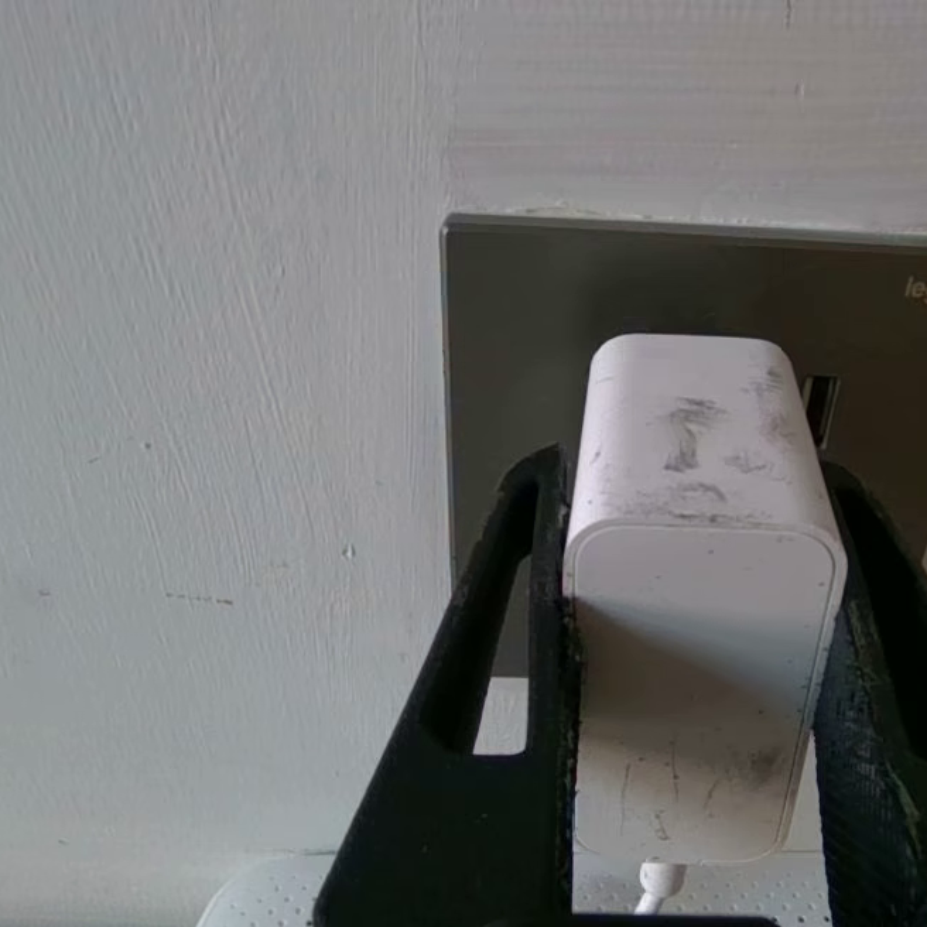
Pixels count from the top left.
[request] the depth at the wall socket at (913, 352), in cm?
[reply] About 14.8 centimetres
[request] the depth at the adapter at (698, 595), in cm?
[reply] About 10.0 centimetres
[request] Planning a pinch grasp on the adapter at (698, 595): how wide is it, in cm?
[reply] About 3.0 centimetres
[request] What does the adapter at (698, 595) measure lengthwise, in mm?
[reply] About 72 millimetres
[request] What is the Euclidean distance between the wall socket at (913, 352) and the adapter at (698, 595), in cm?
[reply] About 7.2 centimetres
